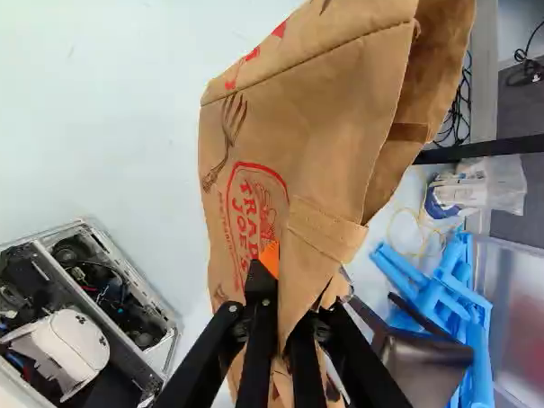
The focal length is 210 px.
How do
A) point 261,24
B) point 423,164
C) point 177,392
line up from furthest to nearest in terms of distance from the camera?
1. point 423,164
2. point 261,24
3. point 177,392

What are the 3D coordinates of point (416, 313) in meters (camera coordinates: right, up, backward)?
(0.694, -0.525, -0.964)

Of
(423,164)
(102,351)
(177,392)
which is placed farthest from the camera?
(423,164)

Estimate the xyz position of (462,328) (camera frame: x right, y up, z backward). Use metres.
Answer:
(0.988, -0.646, -1.013)

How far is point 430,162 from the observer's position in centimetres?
97.7

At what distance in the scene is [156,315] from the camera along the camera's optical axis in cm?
81.0

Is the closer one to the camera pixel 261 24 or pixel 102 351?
pixel 102 351

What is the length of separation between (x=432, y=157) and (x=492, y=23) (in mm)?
720

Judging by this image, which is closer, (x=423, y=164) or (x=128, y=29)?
(x=128, y=29)

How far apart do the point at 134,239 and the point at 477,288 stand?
1784 millimetres

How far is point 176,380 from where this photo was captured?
0.282ft

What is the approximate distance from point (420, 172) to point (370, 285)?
0.652 metres

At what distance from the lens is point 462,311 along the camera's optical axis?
39.83 inches

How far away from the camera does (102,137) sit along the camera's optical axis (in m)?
0.801

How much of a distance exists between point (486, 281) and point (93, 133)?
6.530 ft

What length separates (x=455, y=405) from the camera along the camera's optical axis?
3.439 ft

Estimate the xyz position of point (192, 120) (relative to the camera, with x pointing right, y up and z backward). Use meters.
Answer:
(-0.299, 0.313, -0.852)

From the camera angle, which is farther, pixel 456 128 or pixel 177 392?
pixel 456 128

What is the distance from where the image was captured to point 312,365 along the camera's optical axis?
9.0 cm

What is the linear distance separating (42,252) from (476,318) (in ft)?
5.776

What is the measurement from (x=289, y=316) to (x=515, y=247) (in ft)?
4.781

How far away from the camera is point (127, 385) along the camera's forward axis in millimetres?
563

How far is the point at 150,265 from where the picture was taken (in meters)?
0.875
